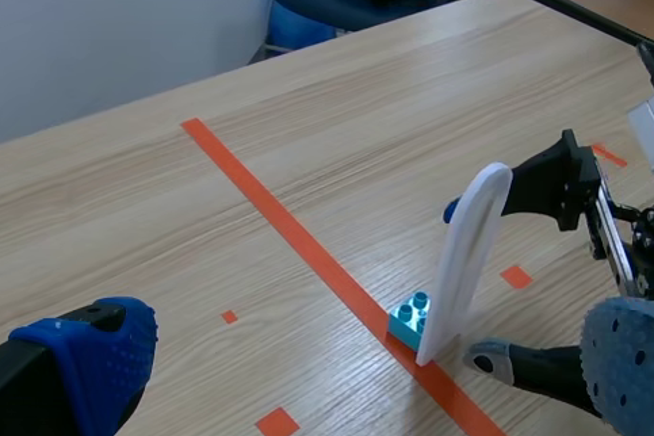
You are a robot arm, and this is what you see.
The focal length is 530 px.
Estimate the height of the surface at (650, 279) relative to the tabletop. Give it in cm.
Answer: 10.5 centimetres.
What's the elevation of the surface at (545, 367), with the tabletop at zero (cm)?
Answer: 9.1 centimetres.
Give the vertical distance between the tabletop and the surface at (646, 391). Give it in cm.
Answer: 22.6 centimetres.
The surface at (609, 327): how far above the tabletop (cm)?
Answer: 22.6 centimetres.
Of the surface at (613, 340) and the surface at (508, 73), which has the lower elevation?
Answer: The surface at (508, 73).
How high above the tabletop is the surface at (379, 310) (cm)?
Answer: 0.0 centimetres.
